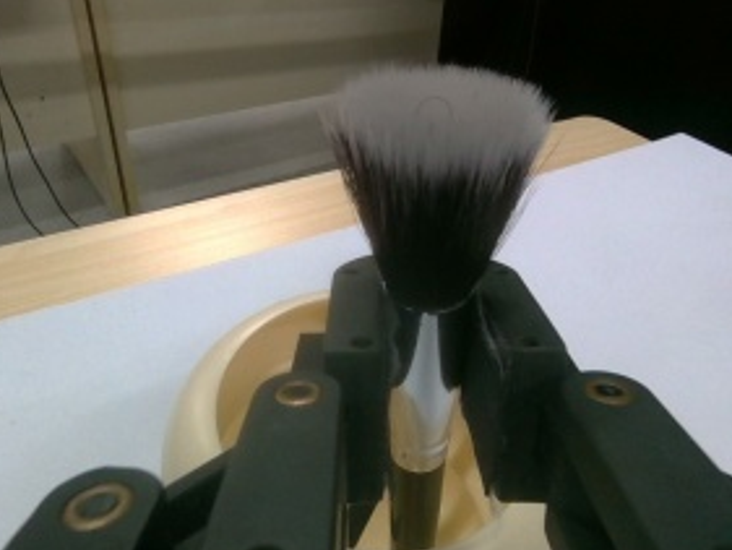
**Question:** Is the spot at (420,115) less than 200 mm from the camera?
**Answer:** Yes.

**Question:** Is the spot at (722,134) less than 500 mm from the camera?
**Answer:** No.

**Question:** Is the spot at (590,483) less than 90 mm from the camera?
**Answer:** Yes.

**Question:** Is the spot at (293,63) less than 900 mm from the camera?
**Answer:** No.

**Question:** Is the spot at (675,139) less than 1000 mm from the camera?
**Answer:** Yes.

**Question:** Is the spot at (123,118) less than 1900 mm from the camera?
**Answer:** Yes.

